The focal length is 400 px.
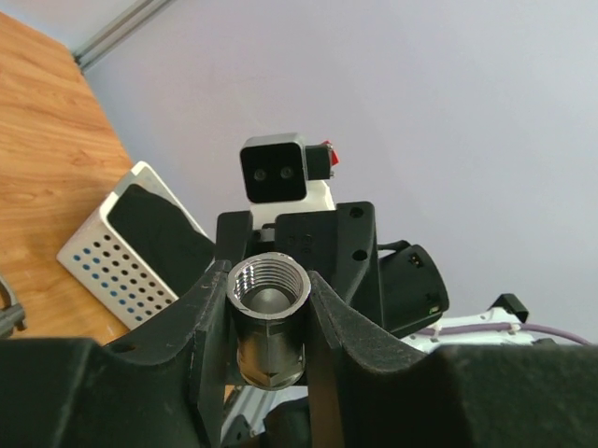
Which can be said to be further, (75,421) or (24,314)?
(24,314)

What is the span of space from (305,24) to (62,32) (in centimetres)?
46.0

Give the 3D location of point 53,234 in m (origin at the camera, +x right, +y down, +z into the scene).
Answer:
(-0.289, 0.013, 0.454)

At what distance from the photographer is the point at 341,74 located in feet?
2.524

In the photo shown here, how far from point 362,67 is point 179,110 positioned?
0.369 meters

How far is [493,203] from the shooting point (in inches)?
29.68

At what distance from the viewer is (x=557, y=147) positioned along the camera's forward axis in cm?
73.3

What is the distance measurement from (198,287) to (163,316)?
0.024 meters

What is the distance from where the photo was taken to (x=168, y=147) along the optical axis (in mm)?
819

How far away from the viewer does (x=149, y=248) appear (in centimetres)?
50.1

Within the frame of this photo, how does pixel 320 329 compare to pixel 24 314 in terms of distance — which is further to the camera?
pixel 24 314

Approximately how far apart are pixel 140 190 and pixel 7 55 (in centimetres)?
28.3

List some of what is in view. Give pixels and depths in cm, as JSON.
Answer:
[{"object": "short threaded fitting", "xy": [269, 322], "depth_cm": 11.3}]

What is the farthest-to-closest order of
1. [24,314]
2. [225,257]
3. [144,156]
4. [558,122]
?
[144,156] → [558,122] → [24,314] → [225,257]

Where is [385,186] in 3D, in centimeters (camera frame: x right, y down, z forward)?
(16.1, -7.1, 77.4)

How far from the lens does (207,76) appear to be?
80.0 cm

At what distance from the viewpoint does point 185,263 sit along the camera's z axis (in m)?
0.548

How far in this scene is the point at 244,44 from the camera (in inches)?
30.98
